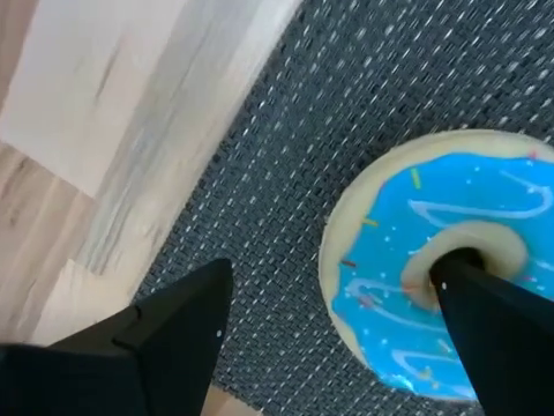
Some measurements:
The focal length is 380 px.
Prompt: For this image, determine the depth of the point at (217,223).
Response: ~0.138 metres

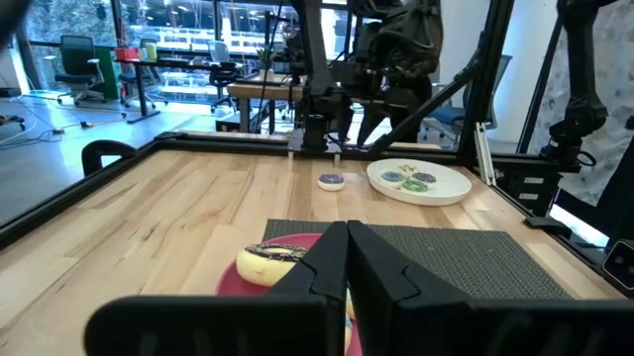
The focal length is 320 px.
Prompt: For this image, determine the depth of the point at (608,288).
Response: ~0.375 metres

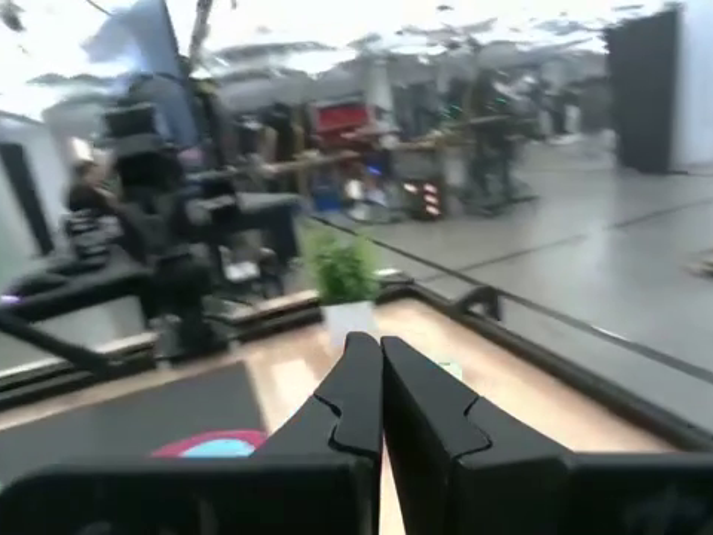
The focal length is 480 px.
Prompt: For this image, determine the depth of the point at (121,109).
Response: ~0.526 metres

